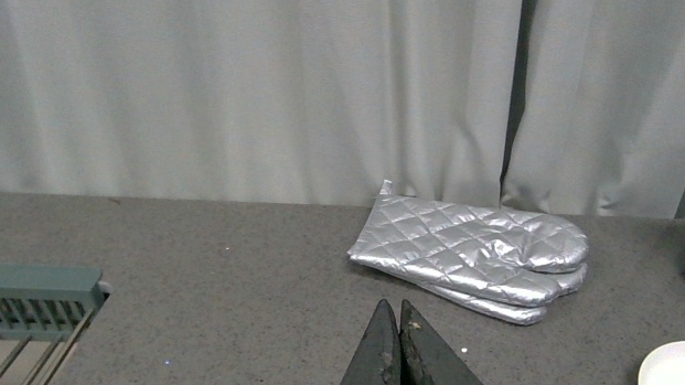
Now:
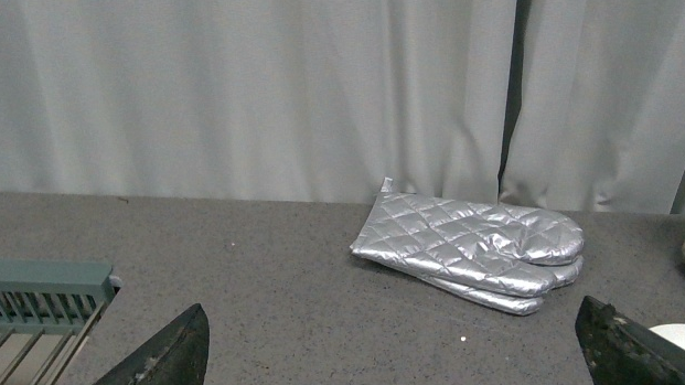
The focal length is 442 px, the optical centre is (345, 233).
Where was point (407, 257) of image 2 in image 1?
[407, 264]
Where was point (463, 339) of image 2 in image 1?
[464, 350]
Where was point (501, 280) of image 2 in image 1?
[503, 289]
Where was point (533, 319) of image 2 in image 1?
[536, 329]
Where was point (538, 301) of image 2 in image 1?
[542, 311]
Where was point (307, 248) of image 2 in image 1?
[303, 253]
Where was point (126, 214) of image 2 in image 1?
[117, 216]
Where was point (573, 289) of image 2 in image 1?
[576, 297]
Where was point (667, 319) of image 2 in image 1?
[674, 330]
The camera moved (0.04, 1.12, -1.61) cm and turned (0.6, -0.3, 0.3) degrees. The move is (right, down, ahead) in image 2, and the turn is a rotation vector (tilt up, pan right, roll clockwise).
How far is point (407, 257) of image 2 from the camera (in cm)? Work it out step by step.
In image 1: (407, 264)
Lens distortion: small
Corrected for the turn = (407, 264) rotated by (-0.6, 0.3, -0.3) degrees = (410, 268)
Parallax in y = 268 - 257 = 11 px
Pixels from centre = 268 - 233 = 35 px
Depth = (focal length · move down - pixels from centre · move ahead) / parallax = (442 · 1.12 - 35 · (-1.61)) / 11 = (495.04 - (-56.35)) / 11 = 551.39 / 11 = 50.1 cm
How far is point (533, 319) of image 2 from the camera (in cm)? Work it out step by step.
In image 1: (536, 329)
Lens distortion: small
Corrected for the turn = (536, 329) rotated by (-0.6, 0.3, -0.3) degrees = (540, 333)
Parallax in y = 333 - 319 = 14 px
Pixels from centre = 333 - 233 = 100 px
Depth = (focal length · move down - pixels from centre · move ahead) / parallax = (442 · 1.12 - 100 · (-1.61)) / 14 = (495.04 - (-161)) / 14 = 656.04 / 14 = 46.9 cm
